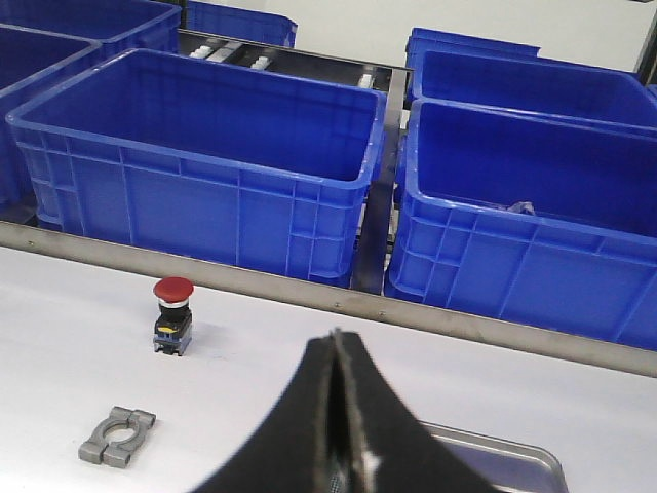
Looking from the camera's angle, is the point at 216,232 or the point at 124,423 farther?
the point at 216,232

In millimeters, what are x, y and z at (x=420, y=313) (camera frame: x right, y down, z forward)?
(116, 96, 616)

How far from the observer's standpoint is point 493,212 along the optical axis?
1.750 ft

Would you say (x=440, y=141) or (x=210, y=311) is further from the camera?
(x=440, y=141)

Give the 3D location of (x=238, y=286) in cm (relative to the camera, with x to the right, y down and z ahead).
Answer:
(-11.0, 6.5, 64.1)

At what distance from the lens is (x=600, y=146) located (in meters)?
0.77

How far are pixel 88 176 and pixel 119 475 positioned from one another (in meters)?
0.35

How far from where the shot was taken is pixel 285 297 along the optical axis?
0.64 meters

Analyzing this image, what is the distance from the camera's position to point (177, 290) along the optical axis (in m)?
0.51

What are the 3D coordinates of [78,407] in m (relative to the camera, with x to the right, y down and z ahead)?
(-0.221, 0.154, 0.457)

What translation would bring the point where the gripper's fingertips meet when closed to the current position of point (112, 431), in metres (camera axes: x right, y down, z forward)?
(-0.185, 0.136, 0.318)

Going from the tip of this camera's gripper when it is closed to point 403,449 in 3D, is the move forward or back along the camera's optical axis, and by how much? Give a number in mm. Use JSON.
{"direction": "back", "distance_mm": 46}

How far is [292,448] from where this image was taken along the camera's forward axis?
0.07 meters

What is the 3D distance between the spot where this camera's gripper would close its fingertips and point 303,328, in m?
0.49

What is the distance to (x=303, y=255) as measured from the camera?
613 mm

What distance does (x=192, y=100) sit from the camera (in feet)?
2.77

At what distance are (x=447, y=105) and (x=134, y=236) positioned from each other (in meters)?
0.49

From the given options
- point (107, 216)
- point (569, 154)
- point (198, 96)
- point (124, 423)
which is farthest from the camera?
point (198, 96)

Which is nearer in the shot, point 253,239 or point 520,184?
point 253,239

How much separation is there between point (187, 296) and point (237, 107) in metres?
0.43

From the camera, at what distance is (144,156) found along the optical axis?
0.57 meters

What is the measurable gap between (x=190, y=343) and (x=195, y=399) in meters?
0.08

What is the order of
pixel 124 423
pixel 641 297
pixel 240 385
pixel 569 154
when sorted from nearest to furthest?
pixel 124 423
pixel 240 385
pixel 641 297
pixel 569 154

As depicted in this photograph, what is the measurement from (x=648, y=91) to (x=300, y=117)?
62.5 cm

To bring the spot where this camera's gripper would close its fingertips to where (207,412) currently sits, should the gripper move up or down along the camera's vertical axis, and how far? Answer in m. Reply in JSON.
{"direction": "down", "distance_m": 0.132}

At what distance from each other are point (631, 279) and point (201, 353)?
0.47 metres

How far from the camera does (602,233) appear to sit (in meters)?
0.52
